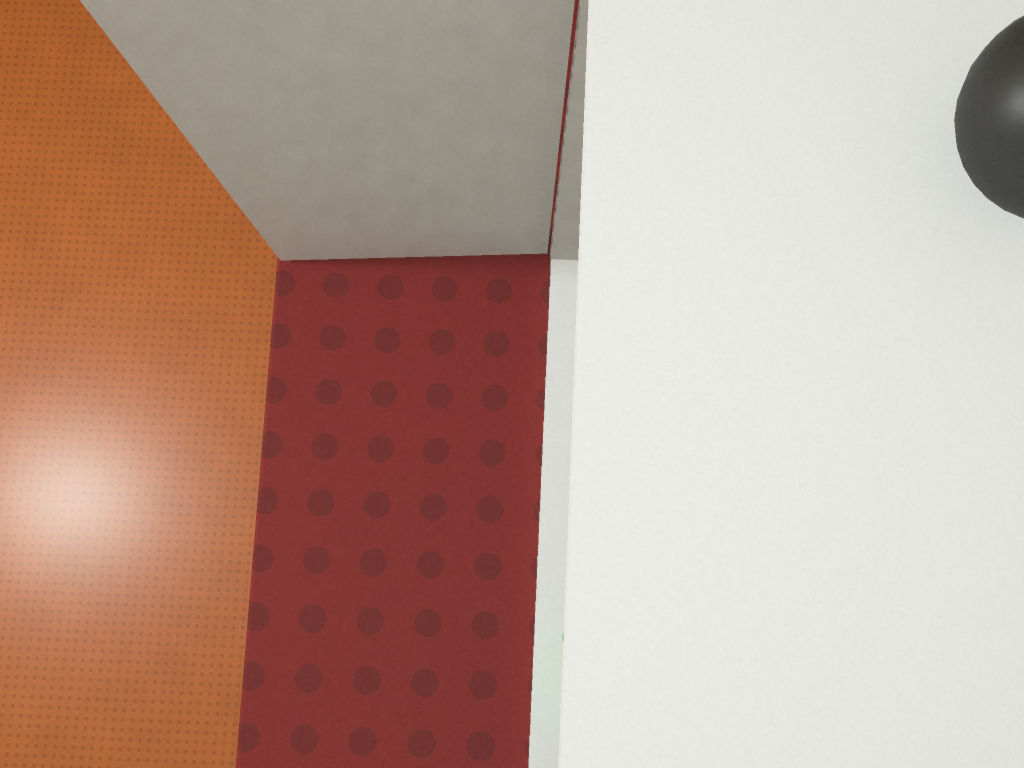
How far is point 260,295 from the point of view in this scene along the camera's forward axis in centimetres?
127.6

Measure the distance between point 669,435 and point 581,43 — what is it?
13.1 centimetres

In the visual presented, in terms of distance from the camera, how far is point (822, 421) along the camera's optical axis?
0.202m

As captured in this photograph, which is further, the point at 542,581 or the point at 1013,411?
the point at 542,581

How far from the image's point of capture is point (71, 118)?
132.0cm

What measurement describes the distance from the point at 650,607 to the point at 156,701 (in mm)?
1141

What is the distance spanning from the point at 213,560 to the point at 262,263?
38.2 centimetres

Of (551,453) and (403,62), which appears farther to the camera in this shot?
(551,453)

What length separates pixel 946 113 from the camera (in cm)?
21.4

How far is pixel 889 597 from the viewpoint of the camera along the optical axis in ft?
0.643

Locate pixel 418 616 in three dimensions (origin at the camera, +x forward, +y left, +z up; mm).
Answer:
(455, 43, -107)

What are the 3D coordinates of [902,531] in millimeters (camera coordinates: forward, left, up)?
(198, -78, -30)

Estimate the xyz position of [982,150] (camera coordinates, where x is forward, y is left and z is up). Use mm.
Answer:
(188, -89, 44)

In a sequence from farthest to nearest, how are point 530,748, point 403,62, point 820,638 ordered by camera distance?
point 530,748 > point 403,62 > point 820,638

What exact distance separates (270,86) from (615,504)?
0.186m

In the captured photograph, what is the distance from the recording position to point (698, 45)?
0.712 feet

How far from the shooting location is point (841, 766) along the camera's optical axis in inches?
7.49

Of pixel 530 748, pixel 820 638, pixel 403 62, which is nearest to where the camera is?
pixel 820 638

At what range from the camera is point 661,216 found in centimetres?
21.0

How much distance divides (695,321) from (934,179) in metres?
0.061

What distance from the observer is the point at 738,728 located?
0.628 feet

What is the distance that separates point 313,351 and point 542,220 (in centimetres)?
12.9
